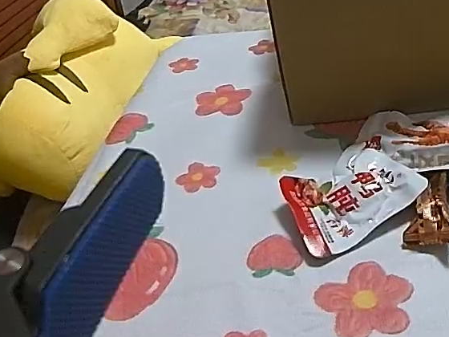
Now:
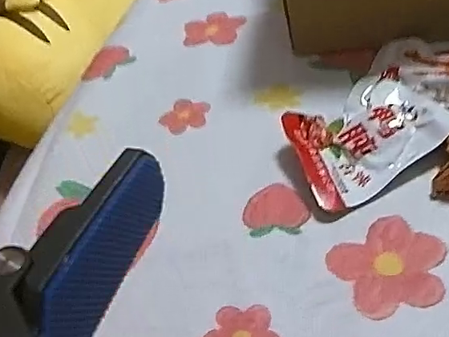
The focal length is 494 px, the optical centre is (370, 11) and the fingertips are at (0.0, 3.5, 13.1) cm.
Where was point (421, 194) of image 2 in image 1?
[394, 244]
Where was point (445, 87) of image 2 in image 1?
[418, 154]
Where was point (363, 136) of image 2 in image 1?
[347, 196]
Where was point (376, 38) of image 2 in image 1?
[364, 110]
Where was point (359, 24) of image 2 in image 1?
[349, 97]
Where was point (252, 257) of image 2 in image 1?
[254, 293]
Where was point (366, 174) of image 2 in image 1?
[349, 227]
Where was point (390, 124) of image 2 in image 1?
[369, 187]
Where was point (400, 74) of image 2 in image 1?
[381, 143]
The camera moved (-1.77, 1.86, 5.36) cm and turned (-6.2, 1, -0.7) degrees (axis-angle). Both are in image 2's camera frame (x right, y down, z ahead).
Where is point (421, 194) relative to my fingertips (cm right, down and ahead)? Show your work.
Same point in image 1: (394, 244)
Lens distortion: large, but it mostly cancels out here
Without the rotation = (394, 244) rotated by (6.2, -1, 0.7) degrees = (382, 182)
Disparity in x = 382 - 421 = -39 px
Pixels from centre = 382 - 370 = 12 px
Depth = (focal length * move right - pixels from centre * move ahead) / disparity = (494 * (-1.77) - 12 * 5.36) / (-39) = (-874.38 - 64.32) / (-39) = -938.7 / (-39) = 24.1 cm
Right of the camera ~ 2.6 cm
Down from the camera ~ 9.4 cm
Offset = (right, down, depth) - fingertips = (2.6, 9.4, 24.1) - (0.0, 3.5, 13.1) = (2.6, 5.9, 11.0) cm
Is that point where the fingertips would close? no
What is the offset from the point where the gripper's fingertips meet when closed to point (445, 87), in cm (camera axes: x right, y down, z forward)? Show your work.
Same point in image 1: (418, 154)
Lens distortion: small
Without the rotation = (418, 154) rotated by (6.2, -1, 0.7) degrees = (407, 98)
Disparity in x = 407 - 445 = -38 px
Pixels from centre = 407 - 370 = 37 px
Depth = (focal length * move right - pixels from centre * move ahead) / disparity = (494 * (-1.77) - 37 * 5.36) / (-38) = (-874.38 - 198.32) / (-38) = -1072.7 / (-38) = 28.2 cm
Right of the camera = (x - centre x) * depth / focal length = (445 - 370) * 28.2 / 494 = 4.3 cm
Down from the camera = (y - centre y) * depth / focal length = (87 - 11) * 28.2 / 494 = 4.3 cm
Offset = (right, down, depth) - fingertips = (4.3, 4.3, 28.2) - (0.0, 3.5, 13.1) = (4.3, 0.8, 15.1) cm
Is that point where the fingertips would close? no
